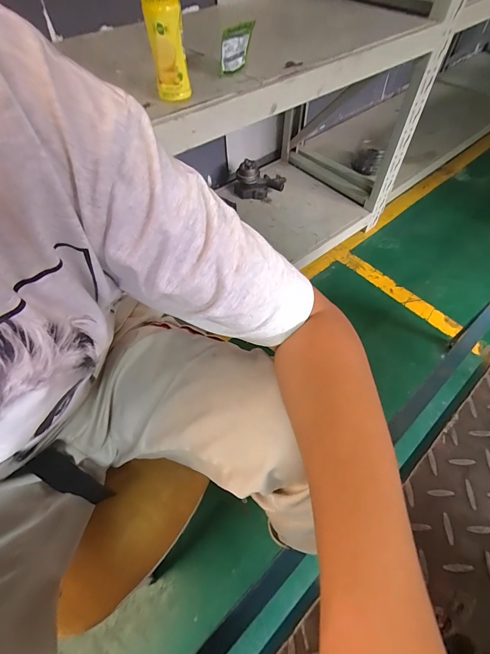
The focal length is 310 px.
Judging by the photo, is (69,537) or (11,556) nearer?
(11,556)

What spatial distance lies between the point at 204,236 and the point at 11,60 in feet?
0.386

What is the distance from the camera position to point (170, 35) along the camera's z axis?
52.0cm

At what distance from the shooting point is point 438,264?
1.357 metres

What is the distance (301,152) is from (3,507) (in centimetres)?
166.8

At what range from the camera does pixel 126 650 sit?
2.335 ft

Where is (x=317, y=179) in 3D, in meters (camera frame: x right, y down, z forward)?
(0.341, -0.694, 1.472)

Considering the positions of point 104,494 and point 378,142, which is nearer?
point 104,494

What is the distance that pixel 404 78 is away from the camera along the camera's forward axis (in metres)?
1.522

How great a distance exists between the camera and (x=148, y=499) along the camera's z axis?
51.8cm

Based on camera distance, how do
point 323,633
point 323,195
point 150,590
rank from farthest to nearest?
point 323,195 > point 150,590 > point 323,633

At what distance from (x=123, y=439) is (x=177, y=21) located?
0.661m

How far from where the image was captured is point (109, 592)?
1.440ft

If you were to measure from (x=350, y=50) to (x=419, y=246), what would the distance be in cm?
92.1

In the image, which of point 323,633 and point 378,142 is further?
point 378,142

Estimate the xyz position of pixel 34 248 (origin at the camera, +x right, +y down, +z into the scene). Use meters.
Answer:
(-0.117, -0.044, 0.174)

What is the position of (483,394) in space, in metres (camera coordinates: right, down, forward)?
(0.256, 0.072, 0.335)

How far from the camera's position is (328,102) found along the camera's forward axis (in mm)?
1154

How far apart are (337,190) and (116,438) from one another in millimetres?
1412

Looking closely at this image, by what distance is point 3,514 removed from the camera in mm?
332

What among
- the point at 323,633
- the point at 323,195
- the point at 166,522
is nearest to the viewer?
the point at 323,633

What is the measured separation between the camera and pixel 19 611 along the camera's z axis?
0.991 feet

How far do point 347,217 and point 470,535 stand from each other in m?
1.271
